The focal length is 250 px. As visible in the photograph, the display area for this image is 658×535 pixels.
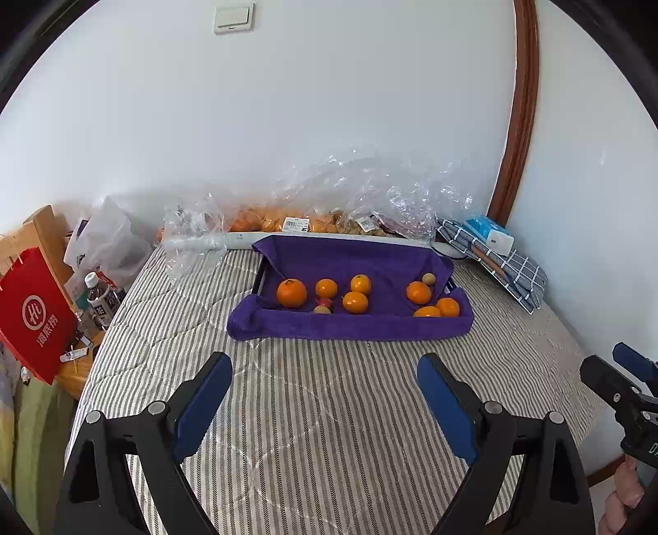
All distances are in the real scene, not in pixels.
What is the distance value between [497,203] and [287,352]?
782 millimetres

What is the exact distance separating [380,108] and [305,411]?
2.037 ft

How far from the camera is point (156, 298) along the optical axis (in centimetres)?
35.7

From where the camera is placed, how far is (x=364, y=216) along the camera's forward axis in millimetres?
548

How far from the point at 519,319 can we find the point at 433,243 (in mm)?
259

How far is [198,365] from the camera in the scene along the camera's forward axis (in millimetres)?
276

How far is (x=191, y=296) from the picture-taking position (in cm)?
37.2

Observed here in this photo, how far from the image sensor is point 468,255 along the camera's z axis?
506 millimetres

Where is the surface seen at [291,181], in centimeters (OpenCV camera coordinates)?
(-8.0, -24.2, 55.4)

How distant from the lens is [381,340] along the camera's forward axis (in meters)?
0.334

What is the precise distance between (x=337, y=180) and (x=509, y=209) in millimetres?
576

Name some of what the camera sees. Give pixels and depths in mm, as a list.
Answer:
- purple towel (350, 325): 320 mm
- striped bed (329, 412): 249 mm

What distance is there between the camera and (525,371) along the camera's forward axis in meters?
0.292

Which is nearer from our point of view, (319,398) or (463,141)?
(319,398)

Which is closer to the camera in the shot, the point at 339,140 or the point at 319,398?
the point at 319,398

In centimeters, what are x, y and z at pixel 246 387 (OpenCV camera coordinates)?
(-9.1, 11.7, 26.4)

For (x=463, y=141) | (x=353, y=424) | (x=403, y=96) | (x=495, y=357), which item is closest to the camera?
(x=353, y=424)

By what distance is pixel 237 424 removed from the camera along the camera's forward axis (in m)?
0.225
